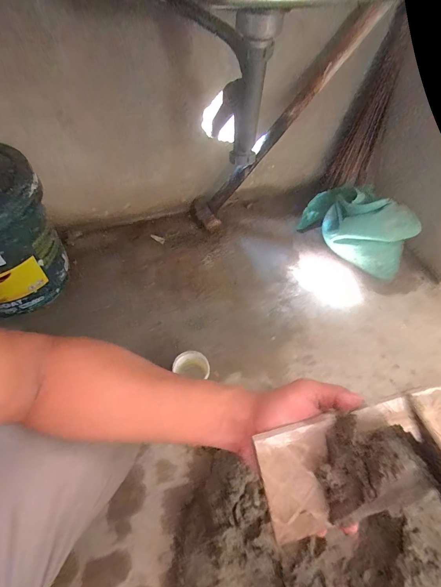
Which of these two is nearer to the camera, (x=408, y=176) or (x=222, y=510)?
(x=222, y=510)

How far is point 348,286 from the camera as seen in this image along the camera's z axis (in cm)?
90.9

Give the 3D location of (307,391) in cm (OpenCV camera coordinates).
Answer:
(8.2, 9.2, 29.5)

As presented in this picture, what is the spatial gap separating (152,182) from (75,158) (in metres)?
0.228

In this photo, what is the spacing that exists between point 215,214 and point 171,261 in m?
0.212

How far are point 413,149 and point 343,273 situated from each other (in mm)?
399

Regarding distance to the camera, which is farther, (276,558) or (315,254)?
(315,254)

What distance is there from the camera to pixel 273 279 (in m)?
0.929

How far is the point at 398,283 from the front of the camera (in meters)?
0.935

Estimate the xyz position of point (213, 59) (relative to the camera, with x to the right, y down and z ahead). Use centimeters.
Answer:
(-1.7, -53.8, 72.1)

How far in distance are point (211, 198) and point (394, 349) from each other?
693 millimetres

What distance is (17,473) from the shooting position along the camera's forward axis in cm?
31.3

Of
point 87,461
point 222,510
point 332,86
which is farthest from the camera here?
point 332,86

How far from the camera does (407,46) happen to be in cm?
80.5

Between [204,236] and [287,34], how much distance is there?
547 millimetres

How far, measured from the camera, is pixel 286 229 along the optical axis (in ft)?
3.458

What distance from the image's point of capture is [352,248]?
0.898m

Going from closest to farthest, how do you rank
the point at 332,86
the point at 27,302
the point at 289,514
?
the point at 289,514 → the point at 27,302 → the point at 332,86

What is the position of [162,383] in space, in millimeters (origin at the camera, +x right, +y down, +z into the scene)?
(-58, 90, 312)

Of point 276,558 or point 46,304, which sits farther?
point 46,304

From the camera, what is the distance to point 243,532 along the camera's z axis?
0.568 m

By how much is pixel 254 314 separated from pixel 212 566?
1.737ft

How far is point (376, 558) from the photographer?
54.1 cm
